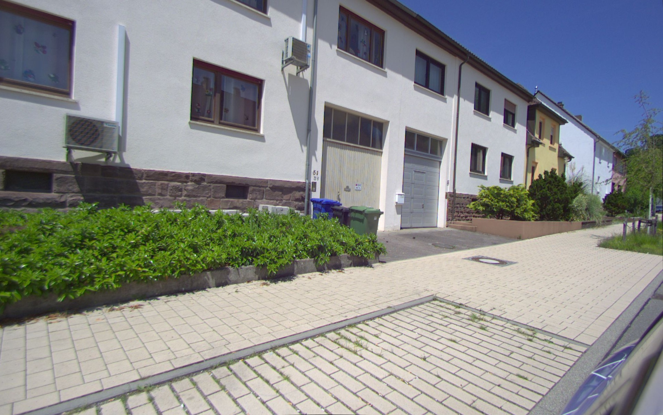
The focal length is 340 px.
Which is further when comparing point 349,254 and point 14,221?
point 349,254

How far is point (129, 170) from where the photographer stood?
6585 millimetres

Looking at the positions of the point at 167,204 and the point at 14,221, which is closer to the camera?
the point at 14,221

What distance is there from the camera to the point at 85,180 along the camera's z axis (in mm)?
6145

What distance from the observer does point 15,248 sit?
152 inches

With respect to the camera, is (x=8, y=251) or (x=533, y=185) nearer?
(x=8, y=251)

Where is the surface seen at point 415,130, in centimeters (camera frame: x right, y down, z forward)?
(341, -267, 1313)

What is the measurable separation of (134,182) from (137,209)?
1283mm

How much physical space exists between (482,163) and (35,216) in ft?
56.3

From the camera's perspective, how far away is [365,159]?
11464 mm

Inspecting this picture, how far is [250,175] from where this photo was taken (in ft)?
27.5

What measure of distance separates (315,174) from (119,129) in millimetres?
5011

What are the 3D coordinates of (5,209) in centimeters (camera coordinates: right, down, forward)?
(-513, 8, 547)

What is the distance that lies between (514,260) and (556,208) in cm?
1011

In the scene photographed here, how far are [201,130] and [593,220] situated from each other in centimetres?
2079

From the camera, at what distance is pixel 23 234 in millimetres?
4019

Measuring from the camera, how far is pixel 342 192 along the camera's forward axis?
10.9 m

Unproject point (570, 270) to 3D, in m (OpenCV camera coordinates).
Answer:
(5.26, 1.38, 7.39)

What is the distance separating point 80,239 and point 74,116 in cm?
256

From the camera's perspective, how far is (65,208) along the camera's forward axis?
19.6 feet

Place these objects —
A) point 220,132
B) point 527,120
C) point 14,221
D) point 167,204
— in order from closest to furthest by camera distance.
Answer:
point 14,221, point 167,204, point 220,132, point 527,120

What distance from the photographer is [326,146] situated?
10.3 metres

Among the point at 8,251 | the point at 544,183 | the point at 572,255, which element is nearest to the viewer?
the point at 8,251
